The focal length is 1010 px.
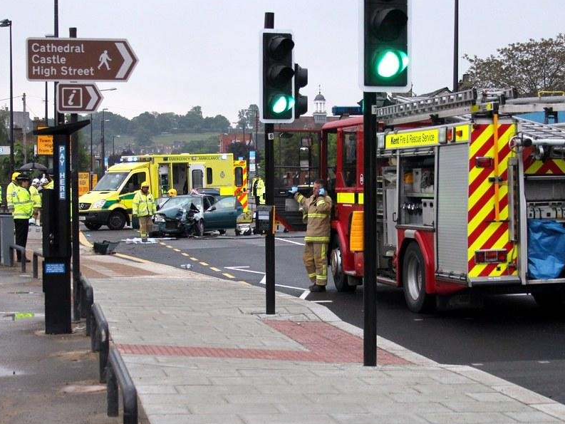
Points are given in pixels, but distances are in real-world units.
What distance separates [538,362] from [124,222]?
1172 inches

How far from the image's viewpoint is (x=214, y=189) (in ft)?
122

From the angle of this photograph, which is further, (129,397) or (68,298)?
(68,298)

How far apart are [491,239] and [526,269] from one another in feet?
1.93

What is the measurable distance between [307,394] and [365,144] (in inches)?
94.4

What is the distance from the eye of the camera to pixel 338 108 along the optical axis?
16944mm

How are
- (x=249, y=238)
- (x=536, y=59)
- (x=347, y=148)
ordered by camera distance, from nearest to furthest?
(x=347, y=148)
(x=249, y=238)
(x=536, y=59)

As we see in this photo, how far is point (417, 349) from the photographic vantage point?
11.1 metres

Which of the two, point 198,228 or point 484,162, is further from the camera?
point 198,228

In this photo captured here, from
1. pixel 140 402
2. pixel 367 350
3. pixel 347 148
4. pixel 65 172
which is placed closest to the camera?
pixel 140 402

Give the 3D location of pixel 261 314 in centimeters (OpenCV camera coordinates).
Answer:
(-28, 134, 1324)

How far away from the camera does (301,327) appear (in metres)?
12.3

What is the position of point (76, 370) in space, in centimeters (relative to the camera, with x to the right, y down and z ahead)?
(-181, 139, 897)

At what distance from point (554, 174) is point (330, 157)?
5.79 m

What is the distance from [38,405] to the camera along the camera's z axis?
757cm

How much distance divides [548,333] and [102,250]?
47.5ft

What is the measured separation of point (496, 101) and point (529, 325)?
291cm

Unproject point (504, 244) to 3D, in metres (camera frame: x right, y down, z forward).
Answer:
(2.72, 0.39, 12.33)

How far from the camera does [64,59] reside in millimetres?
10837

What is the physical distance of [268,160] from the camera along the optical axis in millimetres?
13175

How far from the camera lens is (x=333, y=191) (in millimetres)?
17078

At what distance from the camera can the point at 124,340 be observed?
34.7 feet

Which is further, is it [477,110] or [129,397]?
[477,110]
